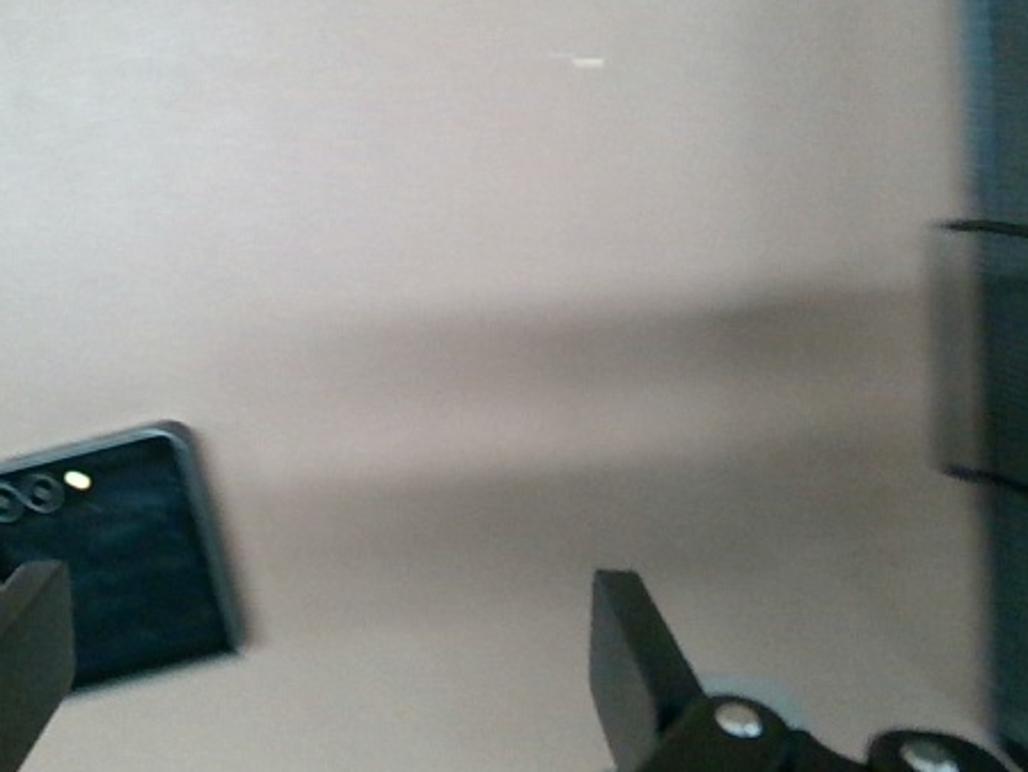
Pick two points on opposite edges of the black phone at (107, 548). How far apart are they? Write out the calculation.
Physical size ≈ 8.7 cm
Edges: (79, 443), (143, 677)
Size in the image = √((143 − 79)² + (677 − 443)²) = 243 px
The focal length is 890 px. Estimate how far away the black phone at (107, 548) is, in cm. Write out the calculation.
Distance from the camera = focal length × physical size / size in the image = 890 × 8.7 / 243 = 31.9 cm
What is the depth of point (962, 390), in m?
0.314
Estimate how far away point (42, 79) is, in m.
0.299
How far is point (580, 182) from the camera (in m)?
0.307
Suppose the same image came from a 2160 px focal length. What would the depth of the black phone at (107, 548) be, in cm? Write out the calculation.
Distance from the camera = focal length × physical size / size in the image = 2160 × 8.7 / 243 = 77.3 cm
